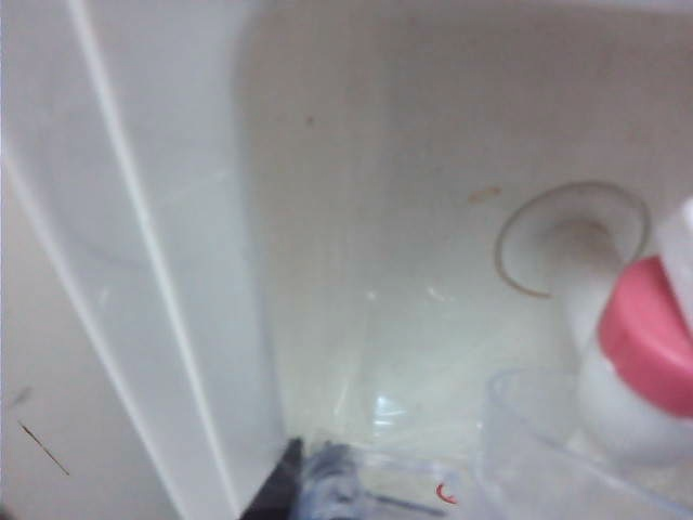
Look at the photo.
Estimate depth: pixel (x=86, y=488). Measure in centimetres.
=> Maybe 21 centimetres.
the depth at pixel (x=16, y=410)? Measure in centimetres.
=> Somewhere near 19 centimetres.
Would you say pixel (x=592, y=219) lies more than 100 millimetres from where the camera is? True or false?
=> False
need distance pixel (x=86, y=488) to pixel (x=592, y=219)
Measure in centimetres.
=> Looks like 23 centimetres.
